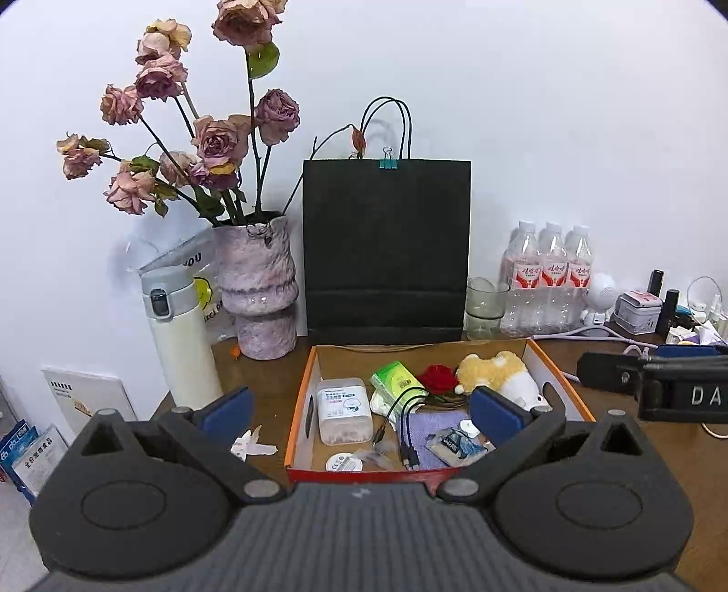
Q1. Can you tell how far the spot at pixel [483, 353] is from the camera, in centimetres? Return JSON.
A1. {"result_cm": 47.7}

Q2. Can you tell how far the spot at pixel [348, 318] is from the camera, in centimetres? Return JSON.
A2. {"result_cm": 54.4}

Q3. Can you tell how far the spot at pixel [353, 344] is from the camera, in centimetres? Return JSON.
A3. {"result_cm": 55.7}

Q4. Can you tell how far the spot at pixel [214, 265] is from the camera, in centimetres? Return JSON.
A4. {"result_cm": 56.1}

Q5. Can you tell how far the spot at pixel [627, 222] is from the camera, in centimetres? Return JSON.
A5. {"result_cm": 56.8}

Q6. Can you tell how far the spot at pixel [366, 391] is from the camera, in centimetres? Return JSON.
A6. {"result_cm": 42.9}

